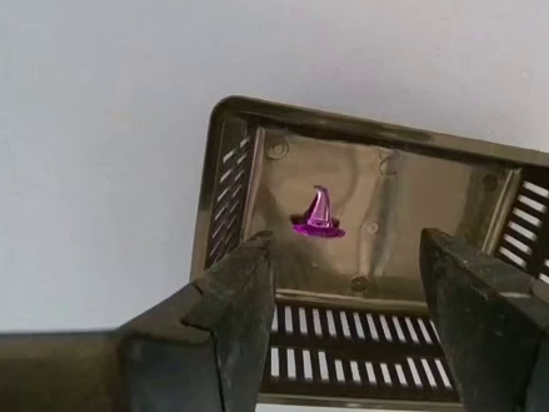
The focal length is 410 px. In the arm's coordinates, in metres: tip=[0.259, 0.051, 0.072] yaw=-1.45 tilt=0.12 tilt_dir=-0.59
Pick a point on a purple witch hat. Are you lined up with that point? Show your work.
Purple witch hat: pixel (317, 212)
Where the gripper would land: (320, 186)
Offset right in the image ≈ -0.001 m
Offset up in the image ≈ -0.011 m
Image right, in the arm's axes = (cos(yaw), sin(yaw)) = (cos(-1.45), sin(-1.45)) = (0.121, -0.993)
Image up, in the arm's axes = (-sin(yaw), cos(yaw)) = (0.993, 0.121)
Move = offset right × image right + offset up × image up = -0.001 × (0.121, -0.993) + (-0.011) × (0.993, 0.121) = (-0.011, 0.000) m
Goal = tip + move = (0.259, 0.051) + (-0.011, 0.000) = (0.248, 0.051) m
Length of the move = √((-0.011)² + 0.000²) = 0.011 m
Lined up (within 0.02 m)? 0.011 < 0.02, so yes
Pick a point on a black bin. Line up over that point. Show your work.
Black bin: pixel (410, 231)
Where the gripper would land: (320, 186)
Offset right in the image ≈ 0.043 m
Offset up in the image ≈ -0.023 m
Image right, in the arm's axes = (cos(yaw), sin(yaw)) = (cos(-1.45), sin(-1.45)) = (0.121, -0.993)
Image up, in the arm's axes = (-sin(yaw), cos(yaw)) = (0.993, 0.121)
Move = offset right × image right + offset up × image up = 0.043 × (0.121, -0.993) + (-0.023) × (0.993, 0.121) = (-0.018, -0.045) m
Goal = tip + move = (0.259, 0.051) + (-0.018, -0.045) = (0.241, 0.006) m
Length of the move = √((-0.018)² + (-0.045)²) = 0.048 m
Lined up to begin with (within 0.02 m)? 0.048 ≥ 0.02, so no
